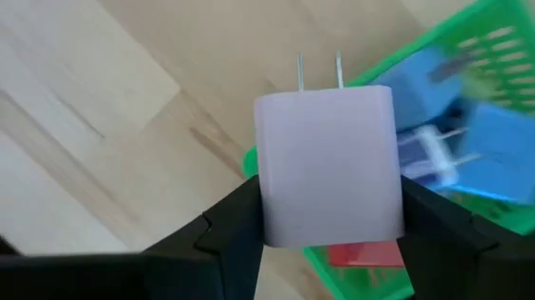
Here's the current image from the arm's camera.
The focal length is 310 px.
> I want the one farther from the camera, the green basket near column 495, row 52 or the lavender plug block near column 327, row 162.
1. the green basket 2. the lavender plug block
1
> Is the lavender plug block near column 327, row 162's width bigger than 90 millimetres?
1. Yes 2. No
2
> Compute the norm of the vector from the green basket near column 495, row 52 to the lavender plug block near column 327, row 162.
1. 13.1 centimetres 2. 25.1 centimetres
1
